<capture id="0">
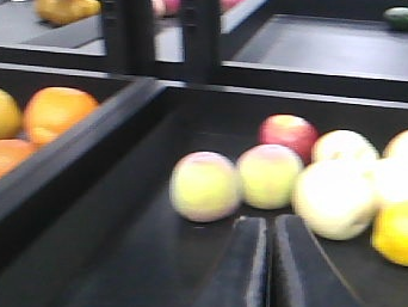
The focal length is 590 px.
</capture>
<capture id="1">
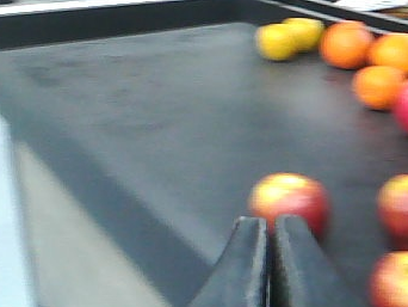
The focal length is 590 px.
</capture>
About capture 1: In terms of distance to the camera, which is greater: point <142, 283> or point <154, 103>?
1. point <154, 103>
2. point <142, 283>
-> 1.
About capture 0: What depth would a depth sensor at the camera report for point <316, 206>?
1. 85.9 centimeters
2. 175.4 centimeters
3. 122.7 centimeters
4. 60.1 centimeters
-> 4.
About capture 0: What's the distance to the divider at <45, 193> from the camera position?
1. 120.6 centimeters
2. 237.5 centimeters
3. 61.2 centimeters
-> 3.
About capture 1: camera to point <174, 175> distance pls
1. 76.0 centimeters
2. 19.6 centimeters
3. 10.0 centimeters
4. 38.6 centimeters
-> 1.
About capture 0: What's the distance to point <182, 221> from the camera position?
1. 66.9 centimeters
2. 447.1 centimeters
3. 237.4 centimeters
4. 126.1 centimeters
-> 1.
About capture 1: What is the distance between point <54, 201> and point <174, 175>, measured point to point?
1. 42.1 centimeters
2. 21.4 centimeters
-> 1.
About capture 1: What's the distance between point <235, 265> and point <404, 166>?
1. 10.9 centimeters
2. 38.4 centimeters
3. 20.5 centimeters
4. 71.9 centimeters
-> 4.
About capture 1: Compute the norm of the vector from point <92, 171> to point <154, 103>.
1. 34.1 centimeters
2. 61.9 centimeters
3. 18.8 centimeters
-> 1.
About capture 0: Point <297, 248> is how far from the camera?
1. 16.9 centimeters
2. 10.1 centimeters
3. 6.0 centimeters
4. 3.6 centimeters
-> 2.
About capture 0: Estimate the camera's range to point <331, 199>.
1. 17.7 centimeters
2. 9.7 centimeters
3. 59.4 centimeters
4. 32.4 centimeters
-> 3.
